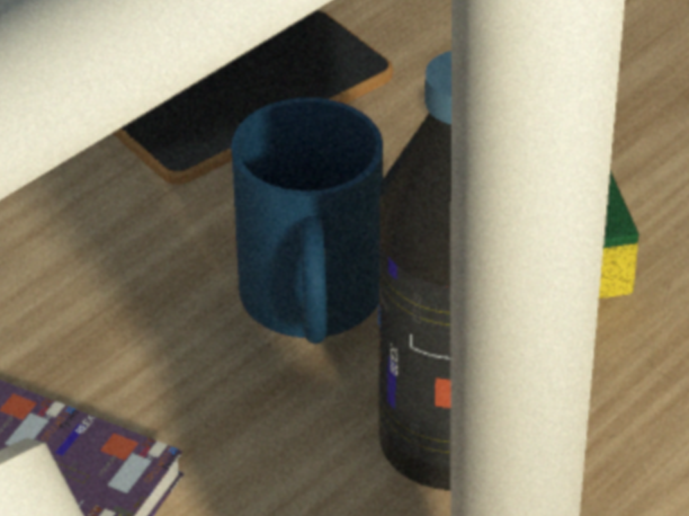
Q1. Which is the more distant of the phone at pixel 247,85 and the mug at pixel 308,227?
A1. phone

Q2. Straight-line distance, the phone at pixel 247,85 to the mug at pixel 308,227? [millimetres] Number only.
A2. 199

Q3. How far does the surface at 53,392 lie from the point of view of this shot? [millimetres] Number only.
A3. 1004

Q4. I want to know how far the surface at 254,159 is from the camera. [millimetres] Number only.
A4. 1023

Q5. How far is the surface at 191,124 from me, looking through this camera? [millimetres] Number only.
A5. 1127

